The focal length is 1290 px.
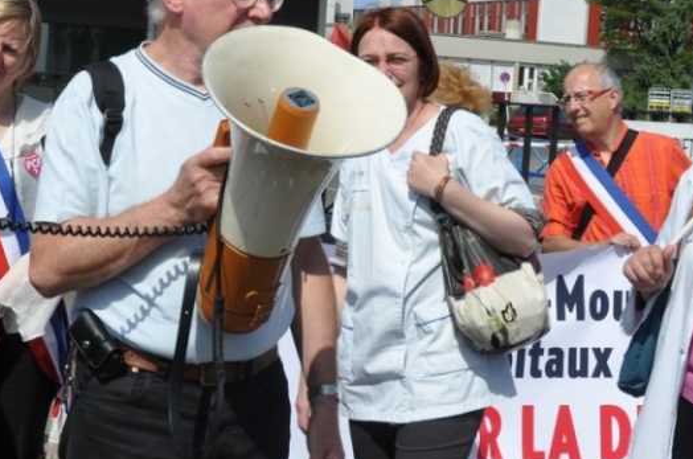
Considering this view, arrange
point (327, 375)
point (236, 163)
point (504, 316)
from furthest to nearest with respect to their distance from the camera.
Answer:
point (504, 316)
point (327, 375)
point (236, 163)

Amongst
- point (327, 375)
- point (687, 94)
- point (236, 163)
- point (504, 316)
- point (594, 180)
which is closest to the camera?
point (236, 163)

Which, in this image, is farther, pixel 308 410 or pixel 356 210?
pixel 356 210

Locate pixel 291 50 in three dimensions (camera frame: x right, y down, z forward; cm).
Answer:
(-11, -36, 257)

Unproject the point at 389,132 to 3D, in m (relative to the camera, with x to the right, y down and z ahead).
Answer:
(0.08, -0.18, 2.45)

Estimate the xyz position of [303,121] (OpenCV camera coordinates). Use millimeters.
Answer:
(-77, -194, 2303)

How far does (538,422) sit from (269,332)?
2660mm

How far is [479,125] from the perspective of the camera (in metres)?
3.92

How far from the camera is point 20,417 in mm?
3920

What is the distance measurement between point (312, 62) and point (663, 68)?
77.4 meters

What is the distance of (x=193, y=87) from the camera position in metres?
2.81

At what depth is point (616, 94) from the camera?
5.98m

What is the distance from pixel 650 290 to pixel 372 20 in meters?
1.15

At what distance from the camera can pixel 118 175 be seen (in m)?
2.75

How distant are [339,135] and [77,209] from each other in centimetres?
63

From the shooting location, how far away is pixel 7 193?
399 centimetres

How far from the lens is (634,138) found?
234 inches

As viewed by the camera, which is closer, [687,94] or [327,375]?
[327,375]

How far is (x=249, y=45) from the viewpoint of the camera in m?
2.50

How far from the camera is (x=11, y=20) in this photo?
3992 mm

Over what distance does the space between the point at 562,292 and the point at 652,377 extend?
63.9 inches

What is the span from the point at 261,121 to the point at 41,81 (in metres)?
8.37
